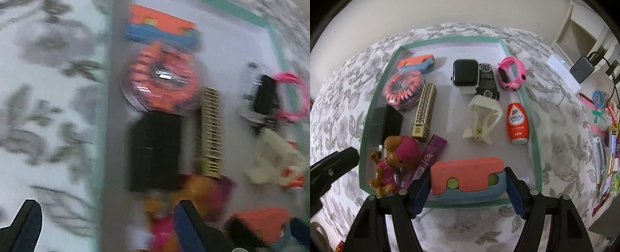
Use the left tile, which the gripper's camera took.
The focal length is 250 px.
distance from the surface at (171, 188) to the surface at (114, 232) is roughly 55 mm
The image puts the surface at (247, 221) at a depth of 194 mm.
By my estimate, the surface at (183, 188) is 163 mm from the camera.
